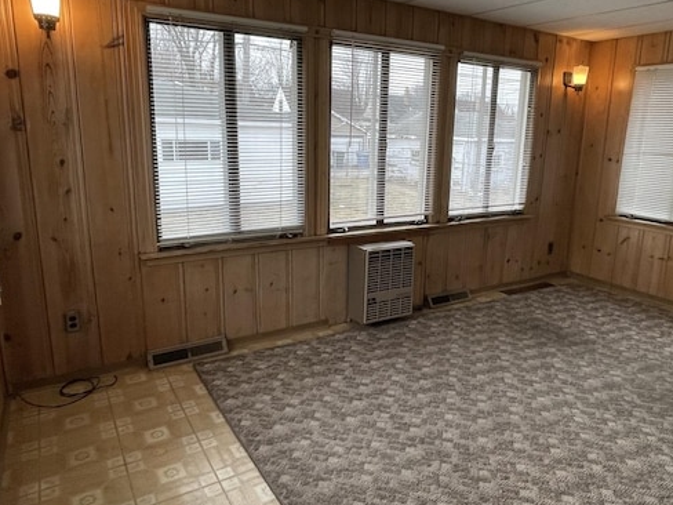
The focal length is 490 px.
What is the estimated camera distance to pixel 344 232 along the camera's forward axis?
3.74 meters

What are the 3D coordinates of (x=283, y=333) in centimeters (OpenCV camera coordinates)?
(-39, 60, 369)

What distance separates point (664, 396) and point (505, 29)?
10.3 feet

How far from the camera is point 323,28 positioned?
3304mm

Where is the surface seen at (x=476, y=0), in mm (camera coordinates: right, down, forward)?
(1017, -1825, 3397)

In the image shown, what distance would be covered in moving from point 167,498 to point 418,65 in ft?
10.8

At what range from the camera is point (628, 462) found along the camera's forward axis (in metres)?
2.23

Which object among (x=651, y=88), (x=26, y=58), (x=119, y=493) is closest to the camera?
(x=119, y=493)

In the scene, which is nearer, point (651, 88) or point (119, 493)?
point (119, 493)

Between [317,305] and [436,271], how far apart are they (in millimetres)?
1196

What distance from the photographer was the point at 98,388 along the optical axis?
297 cm

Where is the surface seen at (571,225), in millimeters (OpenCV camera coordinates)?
(2565, -294, 5099)

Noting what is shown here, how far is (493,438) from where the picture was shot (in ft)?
7.97

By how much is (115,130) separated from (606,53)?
4435mm

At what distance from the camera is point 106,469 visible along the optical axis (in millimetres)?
2279

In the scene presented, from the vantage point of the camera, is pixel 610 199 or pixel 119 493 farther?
pixel 610 199

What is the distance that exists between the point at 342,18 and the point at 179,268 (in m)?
2.04

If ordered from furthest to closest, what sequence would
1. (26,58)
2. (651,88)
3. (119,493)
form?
(651,88)
(26,58)
(119,493)

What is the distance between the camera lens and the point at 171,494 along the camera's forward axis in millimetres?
2117

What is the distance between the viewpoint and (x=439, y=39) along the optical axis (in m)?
3.78

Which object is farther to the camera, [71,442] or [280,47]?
[280,47]

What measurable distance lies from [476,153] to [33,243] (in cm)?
335

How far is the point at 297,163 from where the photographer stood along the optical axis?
11.3 ft
